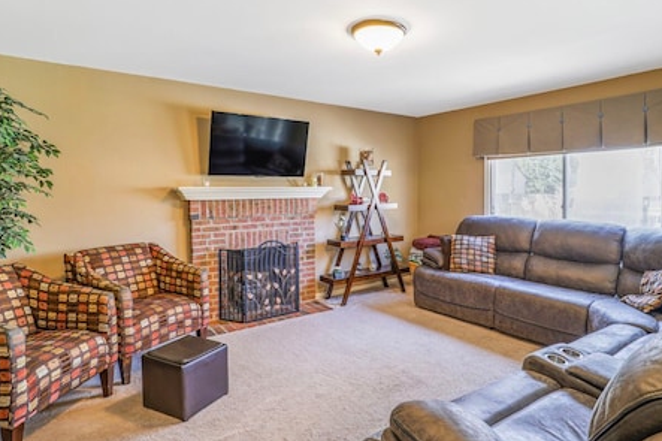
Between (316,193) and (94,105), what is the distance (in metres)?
2.34

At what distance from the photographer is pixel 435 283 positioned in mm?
4228

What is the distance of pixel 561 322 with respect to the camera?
322cm

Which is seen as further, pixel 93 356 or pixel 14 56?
pixel 14 56

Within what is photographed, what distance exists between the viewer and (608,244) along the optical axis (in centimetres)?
355

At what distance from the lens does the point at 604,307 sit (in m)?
3.00

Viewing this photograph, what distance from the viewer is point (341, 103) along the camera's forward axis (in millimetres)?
4916

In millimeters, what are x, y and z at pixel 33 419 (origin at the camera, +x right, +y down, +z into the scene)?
(-1739, 1151, 2495)

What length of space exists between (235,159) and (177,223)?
854 millimetres

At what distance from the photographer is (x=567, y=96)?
4109 millimetres

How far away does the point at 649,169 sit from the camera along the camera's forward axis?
3.66 metres

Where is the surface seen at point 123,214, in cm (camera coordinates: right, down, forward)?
(-187, -7, 367)

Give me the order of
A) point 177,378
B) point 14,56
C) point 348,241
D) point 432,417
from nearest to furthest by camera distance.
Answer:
point 432,417, point 177,378, point 14,56, point 348,241

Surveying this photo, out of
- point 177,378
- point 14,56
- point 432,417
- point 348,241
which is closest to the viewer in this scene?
point 432,417

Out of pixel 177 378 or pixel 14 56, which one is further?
pixel 14 56

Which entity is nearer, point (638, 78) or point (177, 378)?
point (177, 378)

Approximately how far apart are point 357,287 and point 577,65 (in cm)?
346

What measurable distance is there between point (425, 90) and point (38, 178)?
3.62 m

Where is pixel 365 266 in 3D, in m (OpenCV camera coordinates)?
(0.47, 0.59, 5.33)

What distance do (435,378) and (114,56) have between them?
3.45 m

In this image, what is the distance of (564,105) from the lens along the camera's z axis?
4132mm

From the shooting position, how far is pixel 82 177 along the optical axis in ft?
11.4

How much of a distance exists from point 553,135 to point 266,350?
12.0 ft
